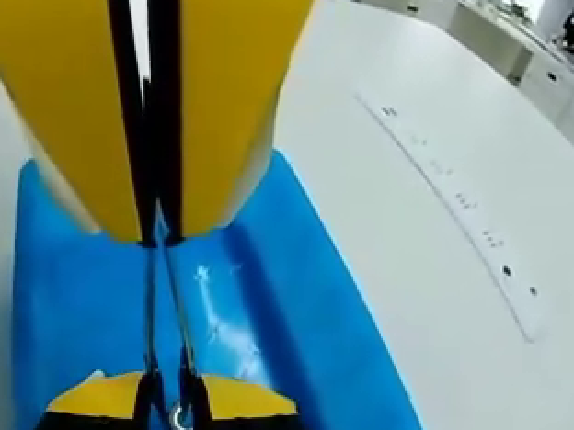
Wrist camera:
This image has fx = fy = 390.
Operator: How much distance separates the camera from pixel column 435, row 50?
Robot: 688 millimetres.
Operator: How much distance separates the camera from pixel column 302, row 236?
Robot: 170 millimetres.
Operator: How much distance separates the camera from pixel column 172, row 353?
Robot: 155 millimetres.
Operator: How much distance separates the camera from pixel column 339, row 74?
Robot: 424 millimetres.
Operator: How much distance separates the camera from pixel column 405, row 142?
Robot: 356 millimetres.
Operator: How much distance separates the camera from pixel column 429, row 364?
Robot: 197 millimetres.
